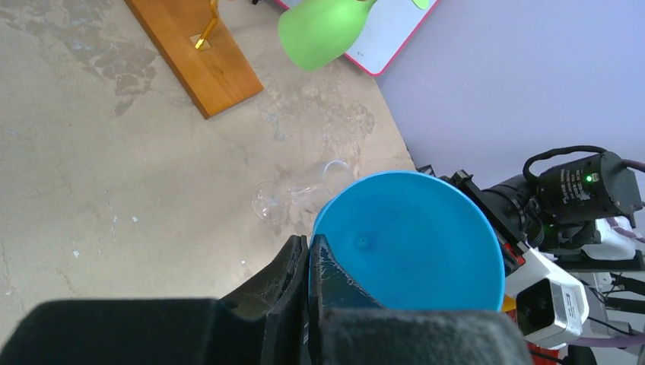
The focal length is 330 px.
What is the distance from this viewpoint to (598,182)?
10.48 inches

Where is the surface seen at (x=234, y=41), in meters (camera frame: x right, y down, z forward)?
(-0.156, -0.243, 0.548)

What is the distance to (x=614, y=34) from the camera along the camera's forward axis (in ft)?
1.845

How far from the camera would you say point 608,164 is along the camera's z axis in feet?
0.892

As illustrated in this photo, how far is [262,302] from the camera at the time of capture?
0.073 metres

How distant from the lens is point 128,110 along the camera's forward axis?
442 millimetres

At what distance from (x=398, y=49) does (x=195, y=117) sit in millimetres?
474

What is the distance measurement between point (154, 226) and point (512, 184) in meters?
0.438

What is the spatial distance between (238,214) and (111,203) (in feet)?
0.564

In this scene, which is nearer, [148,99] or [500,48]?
[148,99]

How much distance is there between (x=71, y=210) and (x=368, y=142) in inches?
22.00

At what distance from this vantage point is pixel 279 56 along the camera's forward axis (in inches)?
24.89

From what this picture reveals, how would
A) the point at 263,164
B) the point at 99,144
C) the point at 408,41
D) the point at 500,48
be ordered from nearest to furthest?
the point at 99,144, the point at 263,164, the point at 500,48, the point at 408,41

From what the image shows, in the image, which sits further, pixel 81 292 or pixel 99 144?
pixel 99 144

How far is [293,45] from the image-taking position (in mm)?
403

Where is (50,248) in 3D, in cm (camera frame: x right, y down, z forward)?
(-31.1, 7.0, 36.3)

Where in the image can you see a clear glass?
(297, 198)

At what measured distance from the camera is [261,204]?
0.547 metres
